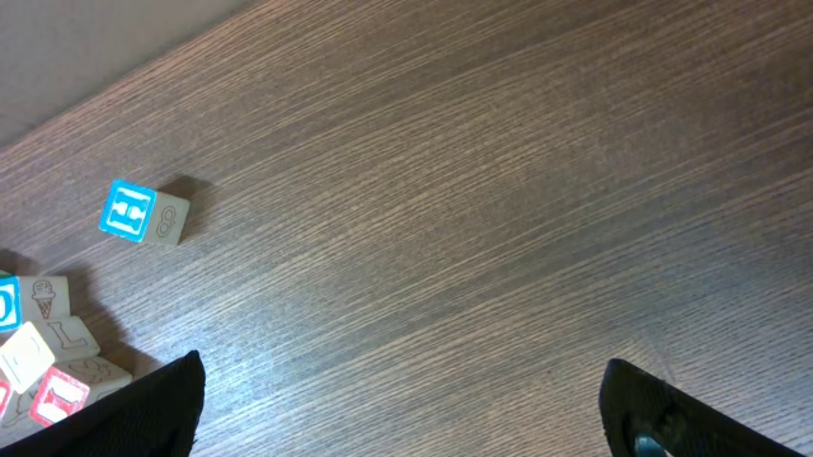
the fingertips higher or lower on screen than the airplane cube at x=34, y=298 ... lower
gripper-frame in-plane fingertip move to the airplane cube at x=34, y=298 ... 22.0 cm to the left / 6.9 cm down
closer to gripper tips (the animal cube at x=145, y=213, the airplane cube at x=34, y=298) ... the animal cube
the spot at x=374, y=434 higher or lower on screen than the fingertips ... lower
